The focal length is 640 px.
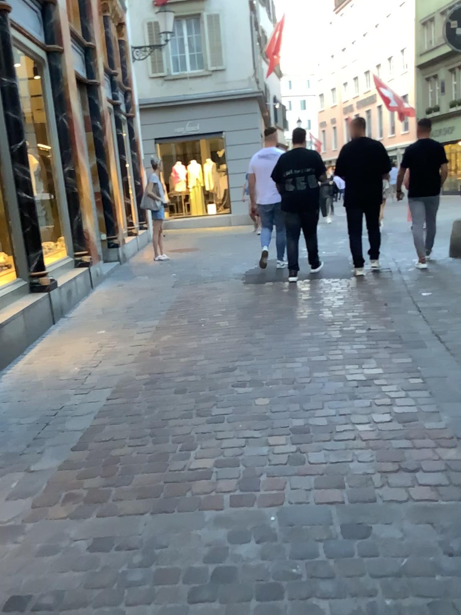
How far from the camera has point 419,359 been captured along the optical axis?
412 centimetres

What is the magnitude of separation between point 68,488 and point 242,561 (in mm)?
1015

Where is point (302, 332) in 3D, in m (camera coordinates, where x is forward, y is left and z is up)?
(5.00, -0.57, -0.20)

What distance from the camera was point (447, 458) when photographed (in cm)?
273

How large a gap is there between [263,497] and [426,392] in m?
1.41

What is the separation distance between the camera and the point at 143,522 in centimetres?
243

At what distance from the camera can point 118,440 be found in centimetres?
327

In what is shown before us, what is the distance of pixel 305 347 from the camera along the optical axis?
15.1 ft

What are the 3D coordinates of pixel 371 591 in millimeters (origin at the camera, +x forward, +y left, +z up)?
(1908, -428, -858)

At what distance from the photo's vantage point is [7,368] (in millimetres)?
4896

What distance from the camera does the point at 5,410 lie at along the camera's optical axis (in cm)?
393

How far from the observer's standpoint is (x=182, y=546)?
2.23 m

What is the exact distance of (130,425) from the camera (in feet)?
11.4

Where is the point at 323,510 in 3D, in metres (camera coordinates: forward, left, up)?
(2.39, -0.35, -0.77)

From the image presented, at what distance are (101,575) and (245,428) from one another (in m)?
1.29
